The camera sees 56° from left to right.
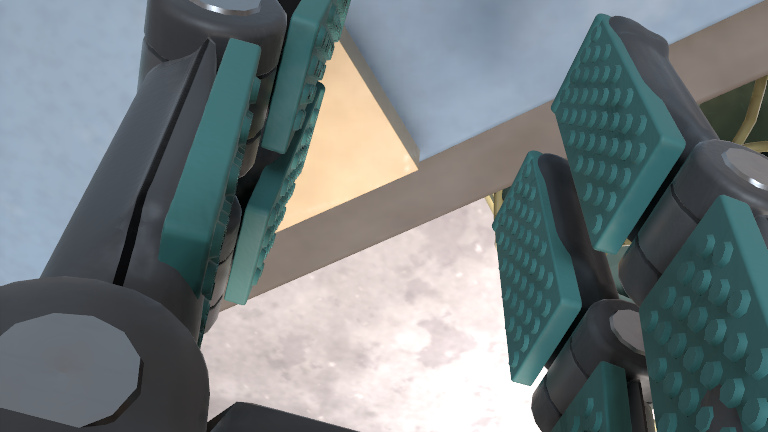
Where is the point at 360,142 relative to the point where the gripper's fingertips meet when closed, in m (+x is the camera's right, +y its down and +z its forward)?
(-0.015, -0.005, 0.055)

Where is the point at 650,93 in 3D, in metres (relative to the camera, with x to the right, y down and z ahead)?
(0.038, -0.018, 0.105)

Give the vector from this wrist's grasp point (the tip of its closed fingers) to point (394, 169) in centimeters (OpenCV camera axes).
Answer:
(-0.6, 0.2, 5.9)

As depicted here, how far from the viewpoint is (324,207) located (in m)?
0.195

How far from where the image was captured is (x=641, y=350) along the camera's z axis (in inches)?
4.10

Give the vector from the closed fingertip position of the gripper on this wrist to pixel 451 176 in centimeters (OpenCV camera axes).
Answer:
(1.0, 0.2, 8.2)

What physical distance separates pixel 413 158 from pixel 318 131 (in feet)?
0.082

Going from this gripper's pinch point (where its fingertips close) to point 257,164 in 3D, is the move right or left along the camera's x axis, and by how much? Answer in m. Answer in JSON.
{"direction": "left", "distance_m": 0.029}

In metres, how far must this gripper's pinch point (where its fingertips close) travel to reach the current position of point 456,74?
0.058

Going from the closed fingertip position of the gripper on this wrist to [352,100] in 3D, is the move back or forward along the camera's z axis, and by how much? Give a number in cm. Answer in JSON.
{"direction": "forward", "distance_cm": 4.8}

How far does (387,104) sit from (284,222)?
4.4 centimetres

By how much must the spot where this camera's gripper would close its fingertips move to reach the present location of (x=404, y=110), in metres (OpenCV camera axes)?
(-0.004, -0.014, 0.060)

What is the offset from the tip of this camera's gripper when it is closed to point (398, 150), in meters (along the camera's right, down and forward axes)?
(-0.005, -0.003, 0.055)

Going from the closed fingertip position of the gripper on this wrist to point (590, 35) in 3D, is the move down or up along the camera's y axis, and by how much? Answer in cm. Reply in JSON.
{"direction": "up", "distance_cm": 1.9}

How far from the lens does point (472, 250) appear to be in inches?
50.59

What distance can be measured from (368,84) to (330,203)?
3.6cm

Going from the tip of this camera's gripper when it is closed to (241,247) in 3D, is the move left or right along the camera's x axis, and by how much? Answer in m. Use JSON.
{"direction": "left", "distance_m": 0.031}

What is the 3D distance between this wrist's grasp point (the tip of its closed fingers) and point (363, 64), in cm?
5.7

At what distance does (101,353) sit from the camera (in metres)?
0.040

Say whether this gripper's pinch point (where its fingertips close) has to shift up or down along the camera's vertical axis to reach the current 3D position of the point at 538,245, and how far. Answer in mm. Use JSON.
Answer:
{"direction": "down", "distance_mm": 19}
